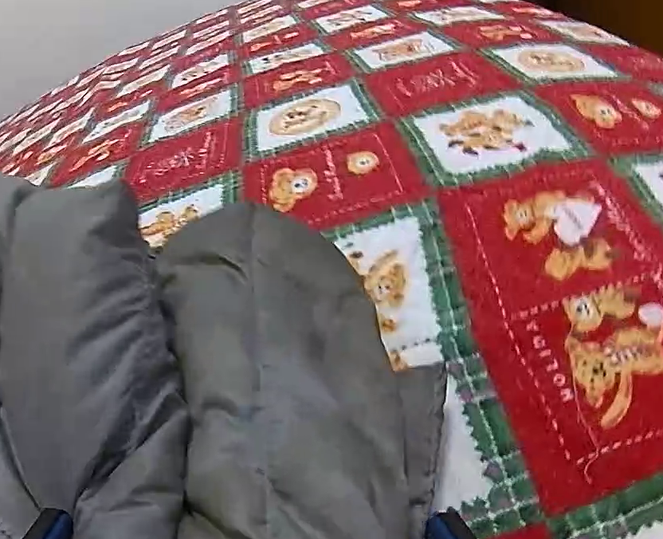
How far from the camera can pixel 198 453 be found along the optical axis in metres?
0.099

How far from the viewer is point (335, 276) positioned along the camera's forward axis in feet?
0.465

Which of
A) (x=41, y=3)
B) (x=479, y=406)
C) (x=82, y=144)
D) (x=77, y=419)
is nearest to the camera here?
(x=77, y=419)

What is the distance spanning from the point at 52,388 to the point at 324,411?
0.064 metres

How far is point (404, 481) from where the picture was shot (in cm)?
10.3

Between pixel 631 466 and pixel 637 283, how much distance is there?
72mm

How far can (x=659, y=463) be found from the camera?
4.18 inches

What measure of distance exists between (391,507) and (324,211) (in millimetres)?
160

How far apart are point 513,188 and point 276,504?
17.6cm

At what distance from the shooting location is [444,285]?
0.177 m

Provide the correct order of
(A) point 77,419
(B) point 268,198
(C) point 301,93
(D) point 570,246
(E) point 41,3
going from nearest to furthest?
1. (A) point 77,419
2. (D) point 570,246
3. (B) point 268,198
4. (C) point 301,93
5. (E) point 41,3

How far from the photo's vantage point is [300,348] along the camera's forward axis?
0.119 m

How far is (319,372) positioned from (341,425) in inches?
0.60

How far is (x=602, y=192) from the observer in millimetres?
197

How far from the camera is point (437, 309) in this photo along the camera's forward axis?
169 mm

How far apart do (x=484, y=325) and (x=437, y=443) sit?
0.163ft

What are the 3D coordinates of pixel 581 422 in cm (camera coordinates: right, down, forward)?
(7.3, 3.9, 12.3)

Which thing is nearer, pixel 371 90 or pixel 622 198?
pixel 622 198

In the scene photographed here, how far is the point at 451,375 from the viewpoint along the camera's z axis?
14.6cm

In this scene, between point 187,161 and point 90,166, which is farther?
point 90,166

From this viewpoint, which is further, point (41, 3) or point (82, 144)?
point (41, 3)

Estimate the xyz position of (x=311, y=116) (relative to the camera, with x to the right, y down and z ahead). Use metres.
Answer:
(-0.011, -0.107, 0.330)

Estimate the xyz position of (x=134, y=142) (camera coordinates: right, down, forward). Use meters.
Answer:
(-0.168, -0.120, 0.402)
